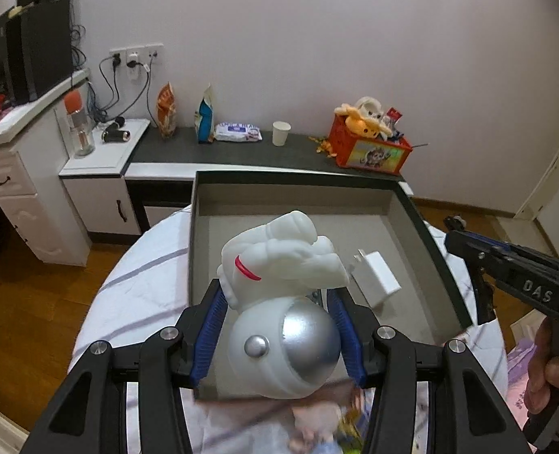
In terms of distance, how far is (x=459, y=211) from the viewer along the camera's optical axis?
174.5cm

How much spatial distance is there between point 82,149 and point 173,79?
18.50 inches

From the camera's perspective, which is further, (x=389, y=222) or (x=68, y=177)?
(x=68, y=177)

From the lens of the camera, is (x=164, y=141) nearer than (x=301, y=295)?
No

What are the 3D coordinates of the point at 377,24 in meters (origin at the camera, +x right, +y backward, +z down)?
(0.420, -0.733, -0.852)

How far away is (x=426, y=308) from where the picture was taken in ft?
0.878

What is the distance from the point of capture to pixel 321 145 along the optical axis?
1.080 meters

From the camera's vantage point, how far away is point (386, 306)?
0.866ft

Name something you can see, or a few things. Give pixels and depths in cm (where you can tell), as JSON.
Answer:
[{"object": "low dark shelf", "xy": [240, 153], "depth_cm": 94.0}, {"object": "white charger block", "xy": [376, 278], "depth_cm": 24.3}, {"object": "white desk", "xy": [18, 157]}, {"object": "paper cup", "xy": [281, 133], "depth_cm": 97.8}, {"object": "open box", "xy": [297, 175], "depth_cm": 30.4}, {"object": "red toy crate", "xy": [370, 149], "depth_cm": 95.3}]

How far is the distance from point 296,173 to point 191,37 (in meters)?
0.872

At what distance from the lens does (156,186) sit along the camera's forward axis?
816 mm

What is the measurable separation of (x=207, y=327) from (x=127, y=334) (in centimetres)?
17.4

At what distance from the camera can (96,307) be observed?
0.660 feet

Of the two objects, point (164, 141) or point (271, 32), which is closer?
point (271, 32)

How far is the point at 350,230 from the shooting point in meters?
0.333

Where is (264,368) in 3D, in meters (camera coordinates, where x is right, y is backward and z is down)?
(-0.005, -0.078, 0.050)

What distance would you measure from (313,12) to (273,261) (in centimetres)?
104.8

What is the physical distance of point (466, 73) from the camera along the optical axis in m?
0.876
